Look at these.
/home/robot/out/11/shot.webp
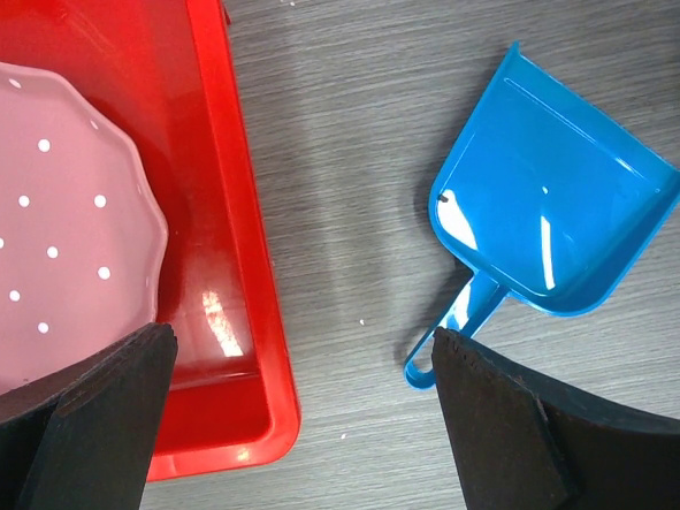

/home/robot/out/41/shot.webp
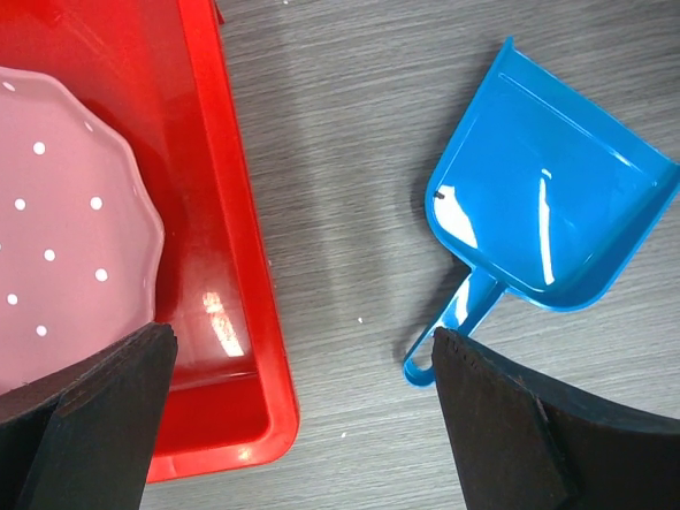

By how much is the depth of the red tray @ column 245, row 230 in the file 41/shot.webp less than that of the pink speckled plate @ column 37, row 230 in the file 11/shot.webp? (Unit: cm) 6.9cm
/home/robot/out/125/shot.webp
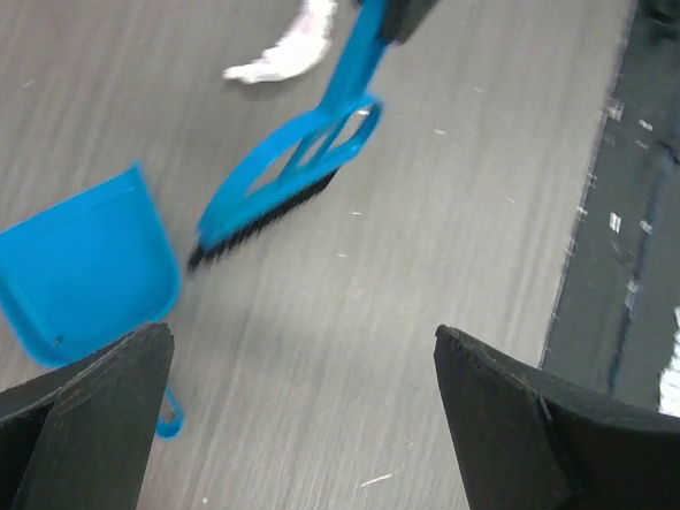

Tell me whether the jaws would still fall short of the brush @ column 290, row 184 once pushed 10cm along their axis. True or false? false
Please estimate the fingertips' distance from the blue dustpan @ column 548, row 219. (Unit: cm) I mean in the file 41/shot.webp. 18.3cm
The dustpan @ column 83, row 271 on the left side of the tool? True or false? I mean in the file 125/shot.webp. true
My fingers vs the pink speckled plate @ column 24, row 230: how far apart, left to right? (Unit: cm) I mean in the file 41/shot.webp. 16.1cm left
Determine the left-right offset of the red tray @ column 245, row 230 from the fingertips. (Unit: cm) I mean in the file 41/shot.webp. 2.4cm left
